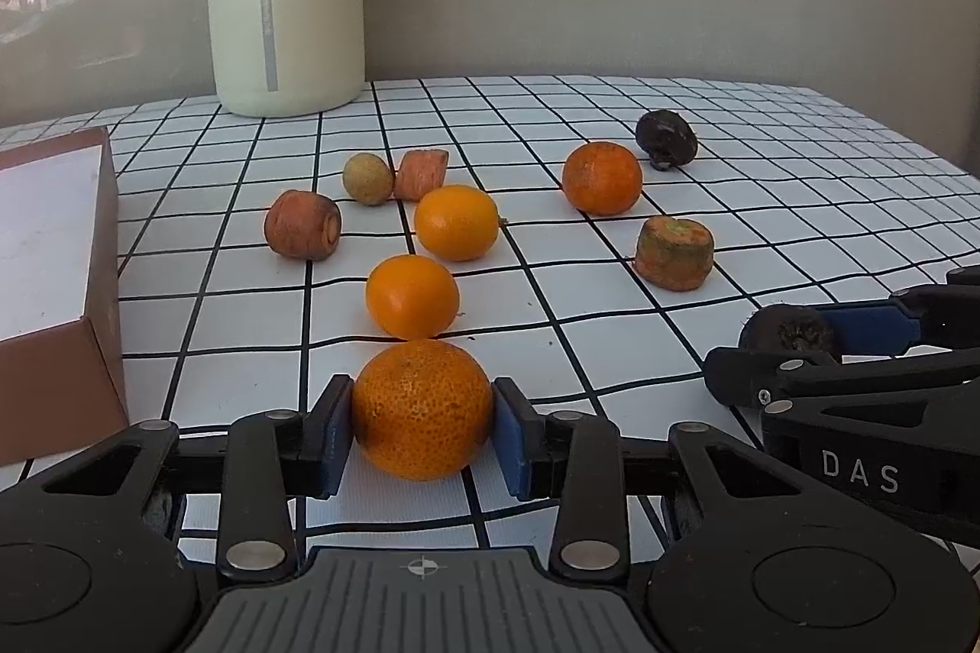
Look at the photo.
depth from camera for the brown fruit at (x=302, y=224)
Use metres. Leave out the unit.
0.240
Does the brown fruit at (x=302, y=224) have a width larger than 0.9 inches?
yes
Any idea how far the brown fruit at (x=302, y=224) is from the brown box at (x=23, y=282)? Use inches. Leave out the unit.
5.8
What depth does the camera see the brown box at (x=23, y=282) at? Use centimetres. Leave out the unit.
23.1
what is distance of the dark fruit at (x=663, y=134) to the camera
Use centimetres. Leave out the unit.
33.1
